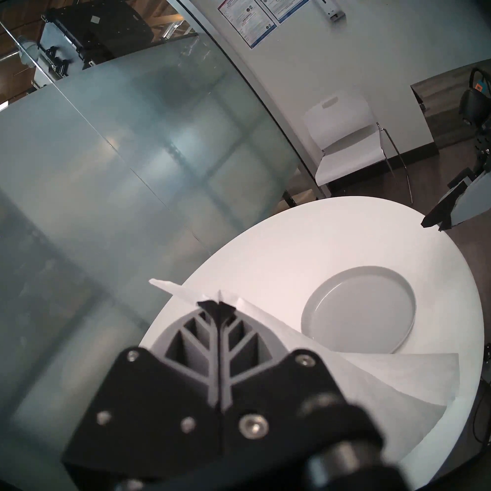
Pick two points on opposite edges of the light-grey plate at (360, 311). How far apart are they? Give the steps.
Real span: about 17.7 cm
Opposite edges: (305, 306), (415, 311)
Span in pixels = sqrt((415 - 305)^2 + (311 - 306)^2) = 110 px
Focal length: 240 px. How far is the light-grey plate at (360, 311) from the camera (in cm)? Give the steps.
Depth = focal length * real span / span in pixels = 240 * 17.7 / 110 = 38.6 cm
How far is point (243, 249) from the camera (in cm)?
82.8
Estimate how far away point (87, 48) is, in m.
1.041
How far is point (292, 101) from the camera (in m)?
1.773
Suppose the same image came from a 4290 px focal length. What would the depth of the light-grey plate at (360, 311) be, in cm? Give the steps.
Depth = focal length * real span / span in pixels = 4290 * 17.7 / 110 = 690.3 cm
